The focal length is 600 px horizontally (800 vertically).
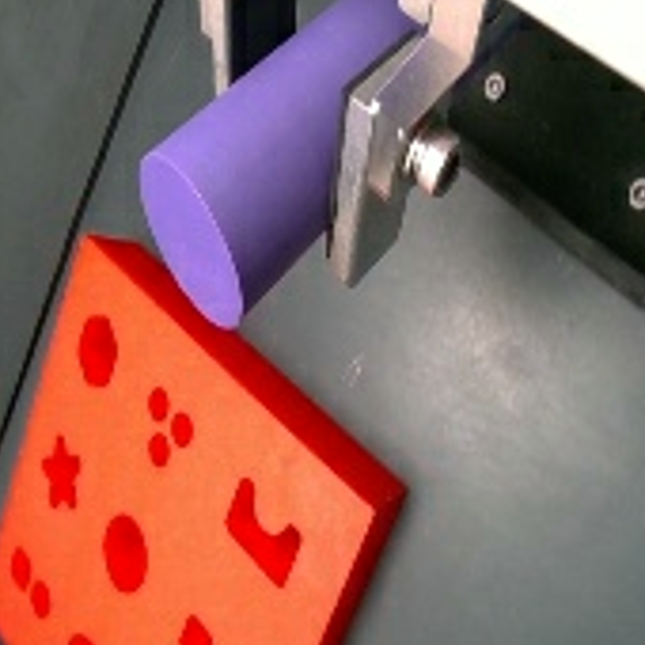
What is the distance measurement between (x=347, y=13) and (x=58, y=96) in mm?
324

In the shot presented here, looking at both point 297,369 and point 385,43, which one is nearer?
point 385,43

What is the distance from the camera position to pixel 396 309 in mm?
332

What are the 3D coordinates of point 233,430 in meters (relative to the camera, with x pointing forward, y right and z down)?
(0.319, -0.048, 0.044)

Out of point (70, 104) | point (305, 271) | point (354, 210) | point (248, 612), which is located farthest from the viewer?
point (70, 104)

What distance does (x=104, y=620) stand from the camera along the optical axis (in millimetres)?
364

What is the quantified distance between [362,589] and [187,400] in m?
0.125

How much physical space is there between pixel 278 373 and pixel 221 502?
0.227 ft

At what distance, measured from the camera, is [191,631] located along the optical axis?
1.118ft

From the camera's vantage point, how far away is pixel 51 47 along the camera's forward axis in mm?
393

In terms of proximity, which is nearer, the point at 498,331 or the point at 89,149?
the point at 498,331

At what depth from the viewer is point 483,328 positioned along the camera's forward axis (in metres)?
0.312

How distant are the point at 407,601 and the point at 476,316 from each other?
121 millimetres

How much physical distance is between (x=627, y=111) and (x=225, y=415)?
22.3 cm

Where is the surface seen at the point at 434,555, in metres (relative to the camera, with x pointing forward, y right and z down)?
(0.323, 0.059, 0.093)

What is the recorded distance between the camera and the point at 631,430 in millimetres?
283

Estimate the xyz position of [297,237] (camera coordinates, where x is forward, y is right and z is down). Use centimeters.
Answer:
(13.8, -0.6, -1.5)

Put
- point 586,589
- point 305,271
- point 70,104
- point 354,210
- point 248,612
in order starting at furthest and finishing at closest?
point 70,104
point 305,271
point 248,612
point 586,589
point 354,210

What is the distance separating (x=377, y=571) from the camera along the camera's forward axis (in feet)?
1.107

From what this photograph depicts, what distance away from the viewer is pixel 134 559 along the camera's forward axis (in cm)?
37.7

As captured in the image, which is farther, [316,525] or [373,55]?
[316,525]

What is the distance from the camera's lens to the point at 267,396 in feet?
1.064
